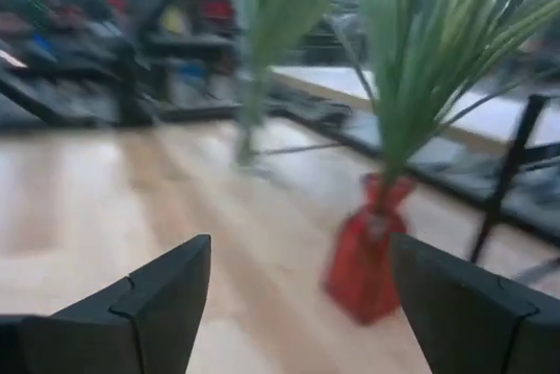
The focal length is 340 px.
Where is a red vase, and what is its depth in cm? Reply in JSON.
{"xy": [358, 280], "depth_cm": 26.1}
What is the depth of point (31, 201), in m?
0.40
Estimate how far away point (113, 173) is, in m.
0.49
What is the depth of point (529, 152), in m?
0.22
